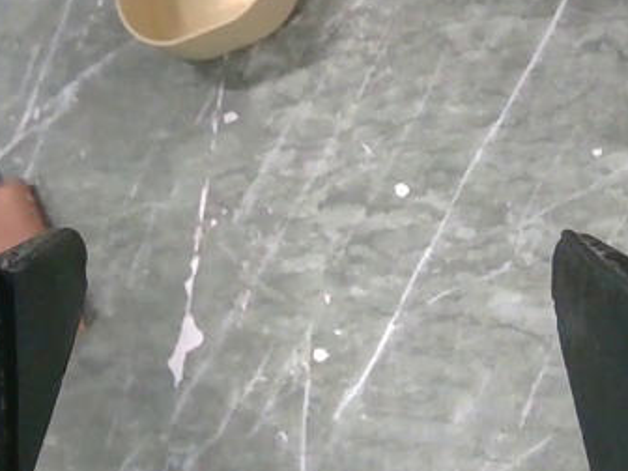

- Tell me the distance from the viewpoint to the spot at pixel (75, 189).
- 50.6 centimetres.
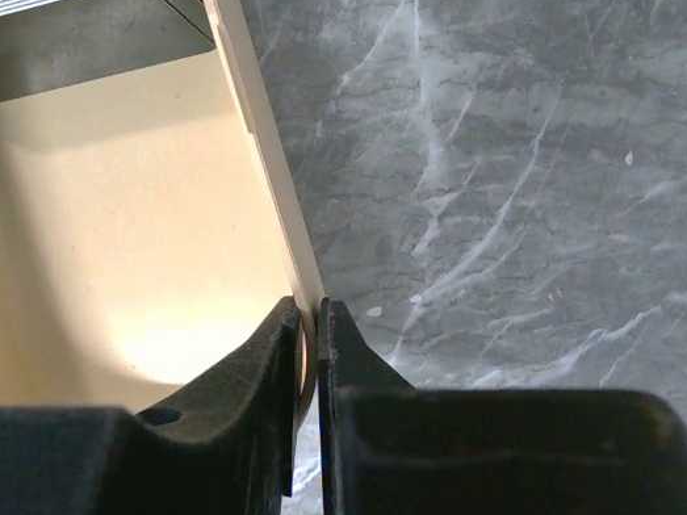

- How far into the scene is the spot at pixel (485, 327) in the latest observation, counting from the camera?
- 17.7 centimetres.
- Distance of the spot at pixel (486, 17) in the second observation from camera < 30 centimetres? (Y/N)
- Y.
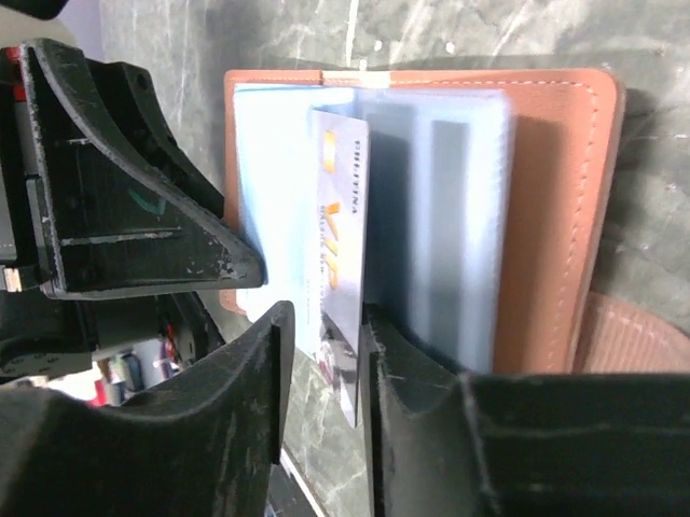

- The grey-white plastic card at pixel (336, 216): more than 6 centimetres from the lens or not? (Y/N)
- Y.
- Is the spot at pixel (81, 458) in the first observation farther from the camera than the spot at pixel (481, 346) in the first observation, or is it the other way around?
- The spot at pixel (81, 458) in the first observation.
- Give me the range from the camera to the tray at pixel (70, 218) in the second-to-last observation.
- 17.4 centimetres.
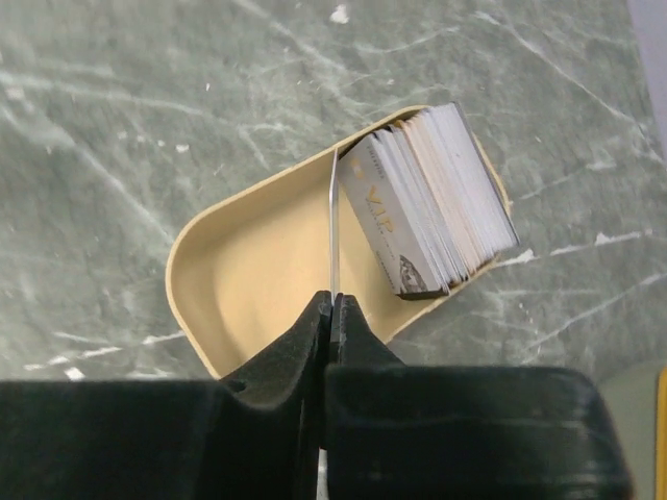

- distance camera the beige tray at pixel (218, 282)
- 25.0 centimetres.
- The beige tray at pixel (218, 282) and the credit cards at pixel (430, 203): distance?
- 12.2 centimetres.
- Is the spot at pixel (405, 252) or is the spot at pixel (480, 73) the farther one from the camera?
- The spot at pixel (480, 73).
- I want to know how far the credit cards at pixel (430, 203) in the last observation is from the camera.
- 22.9 centimetres.
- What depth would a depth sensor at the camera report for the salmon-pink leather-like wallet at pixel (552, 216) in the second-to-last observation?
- 8.8 centimetres.
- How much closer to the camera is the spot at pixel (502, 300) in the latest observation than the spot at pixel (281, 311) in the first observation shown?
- 13.6 centimetres.
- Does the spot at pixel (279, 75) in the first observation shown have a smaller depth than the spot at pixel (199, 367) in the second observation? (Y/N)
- N.
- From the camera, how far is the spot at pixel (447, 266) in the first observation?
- 40.4 centimetres.
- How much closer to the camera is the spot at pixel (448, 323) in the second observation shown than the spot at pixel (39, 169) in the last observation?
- 5.5 centimetres.
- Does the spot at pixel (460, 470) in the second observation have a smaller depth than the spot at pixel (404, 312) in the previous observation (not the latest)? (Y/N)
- Y.
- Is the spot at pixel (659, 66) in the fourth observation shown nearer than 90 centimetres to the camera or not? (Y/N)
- Y.
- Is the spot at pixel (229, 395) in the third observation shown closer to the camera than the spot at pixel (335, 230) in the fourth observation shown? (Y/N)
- Y.
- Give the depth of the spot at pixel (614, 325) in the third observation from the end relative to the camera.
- 17.4 centimetres.
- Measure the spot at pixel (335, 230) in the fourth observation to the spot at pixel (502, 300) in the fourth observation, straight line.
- 12.9 centimetres.
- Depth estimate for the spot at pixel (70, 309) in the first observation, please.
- 14.8 centimetres.
